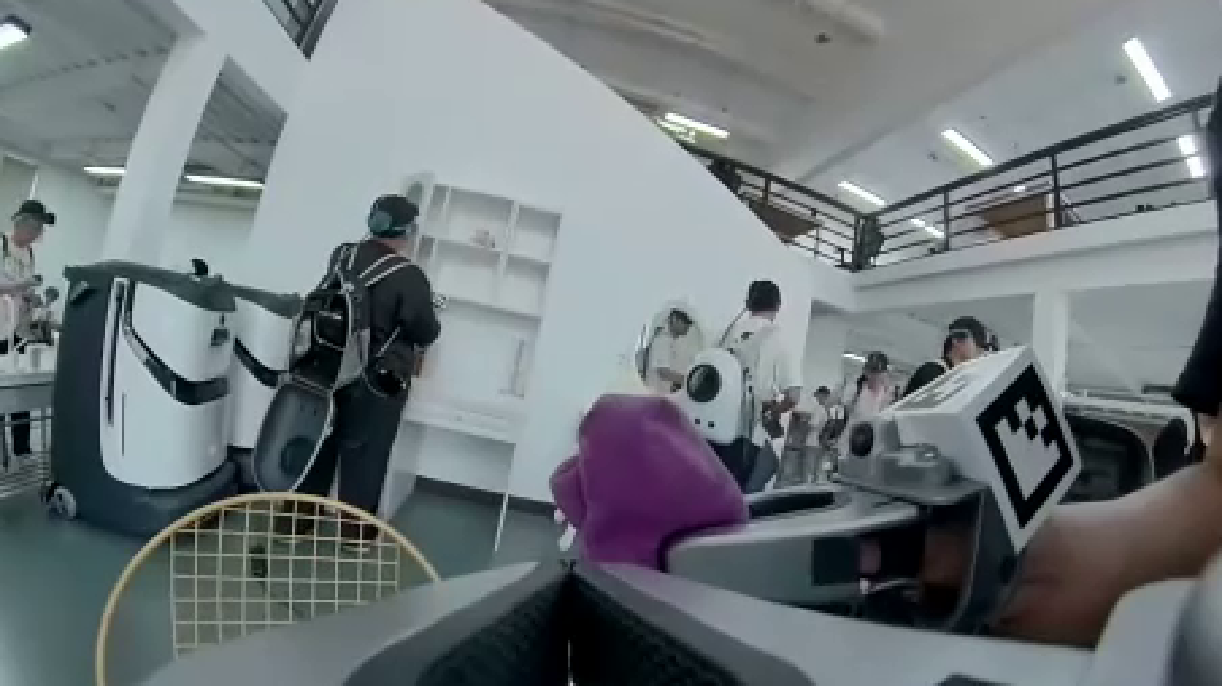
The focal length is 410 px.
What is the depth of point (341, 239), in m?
2.392
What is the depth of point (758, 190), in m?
4.411
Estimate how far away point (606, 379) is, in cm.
259.9
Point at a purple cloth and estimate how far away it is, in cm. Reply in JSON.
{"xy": [644, 482], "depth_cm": 15.8}
